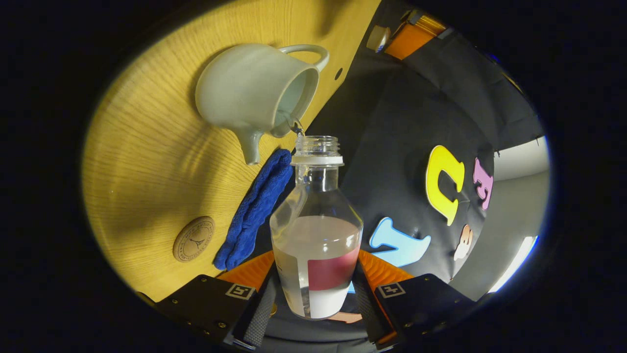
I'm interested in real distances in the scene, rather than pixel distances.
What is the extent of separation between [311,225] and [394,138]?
0.502 m

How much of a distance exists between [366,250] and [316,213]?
429 mm

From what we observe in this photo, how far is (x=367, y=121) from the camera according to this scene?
0.467 meters

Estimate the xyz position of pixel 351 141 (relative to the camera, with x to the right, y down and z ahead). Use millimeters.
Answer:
(113, -137, 453)

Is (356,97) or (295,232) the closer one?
(295,232)

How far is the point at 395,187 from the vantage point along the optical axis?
17.30 inches

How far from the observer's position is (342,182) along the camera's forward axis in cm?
43.3

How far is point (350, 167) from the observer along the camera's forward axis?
0.440 meters

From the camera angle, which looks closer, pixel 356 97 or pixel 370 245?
pixel 370 245

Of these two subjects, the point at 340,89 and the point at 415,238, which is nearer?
the point at 415,238

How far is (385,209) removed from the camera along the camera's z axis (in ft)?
1.414

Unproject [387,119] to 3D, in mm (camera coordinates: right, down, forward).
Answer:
(258, -246, 471)

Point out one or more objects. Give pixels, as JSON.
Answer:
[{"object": "water bottle", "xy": [315, 235]}, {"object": "lidless teapot", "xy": [250, 92]}]

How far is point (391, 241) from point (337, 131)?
0.437m

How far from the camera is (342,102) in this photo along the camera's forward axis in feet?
1.596

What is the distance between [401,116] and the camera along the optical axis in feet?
1.564

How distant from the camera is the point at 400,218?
433 millimetres

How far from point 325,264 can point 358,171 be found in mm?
392
